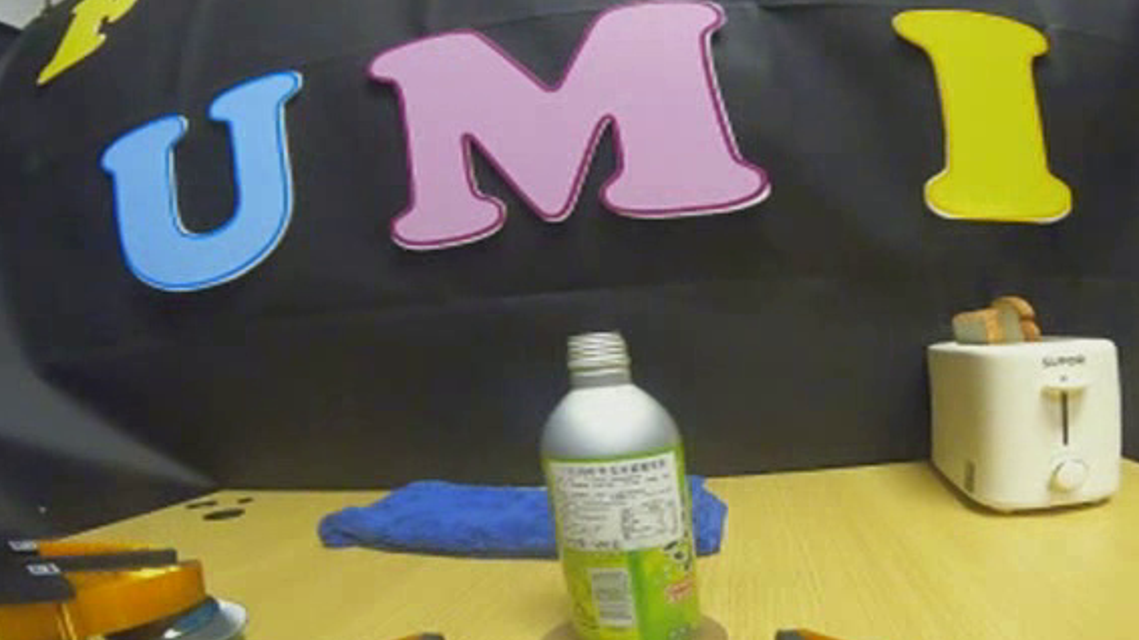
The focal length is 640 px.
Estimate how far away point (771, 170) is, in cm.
54.1
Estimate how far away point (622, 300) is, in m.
0.600
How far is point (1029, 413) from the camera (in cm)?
39.1
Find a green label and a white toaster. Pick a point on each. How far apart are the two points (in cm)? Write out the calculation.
Green label: pixel (622, 498), depth ≈ 25.8 cm
White toaster: pixel (1025, 397), depth ≈ 39.0 cm
Difference across the image ≈ 30.1 cm
Depth difference = 39.0 − 25.8 = 13.2 cm
Distance = √(difference across the image² + depth difference²) = √(30.1² + 13.2²) = 32.9 cm
